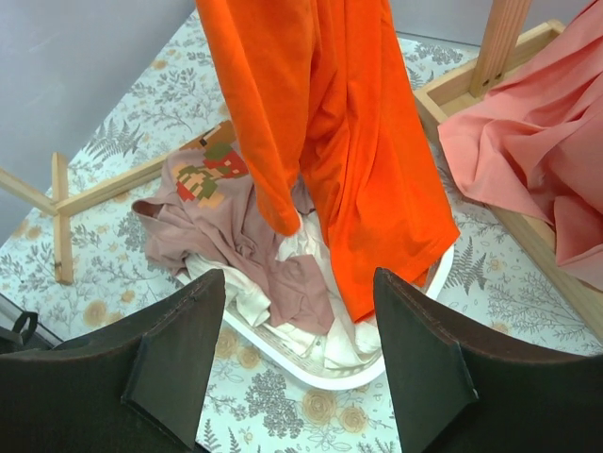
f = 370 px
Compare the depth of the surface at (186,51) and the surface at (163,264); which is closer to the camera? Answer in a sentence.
Between the surface at (186,51) and the surface at (163,264), the one closer to the camera is the surface at (163,264).
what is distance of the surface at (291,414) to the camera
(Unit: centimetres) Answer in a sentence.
In this image, the depth of the surface at (291,414) is roughly 43.8 cm.
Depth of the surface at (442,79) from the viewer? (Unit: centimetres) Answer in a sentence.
The camera is separated from the surface at (442,79) by 53.2 cm.
